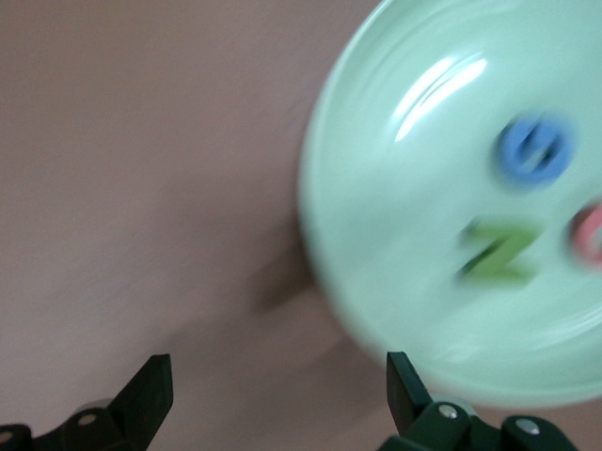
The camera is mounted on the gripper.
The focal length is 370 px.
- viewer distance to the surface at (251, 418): 200 mm
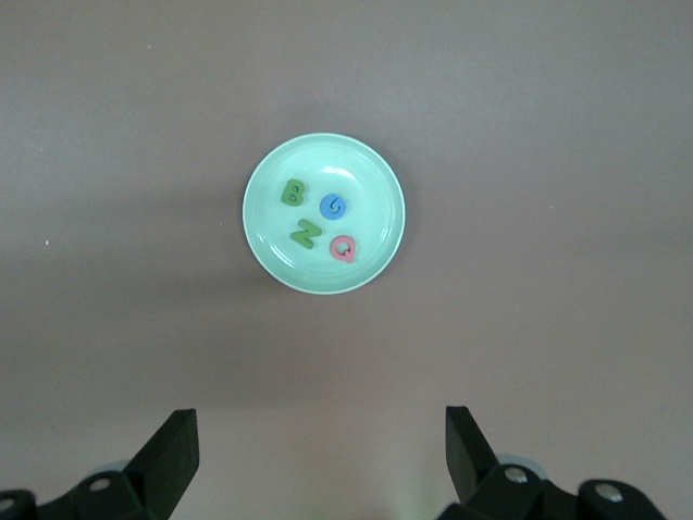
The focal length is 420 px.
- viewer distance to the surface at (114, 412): 606 mm
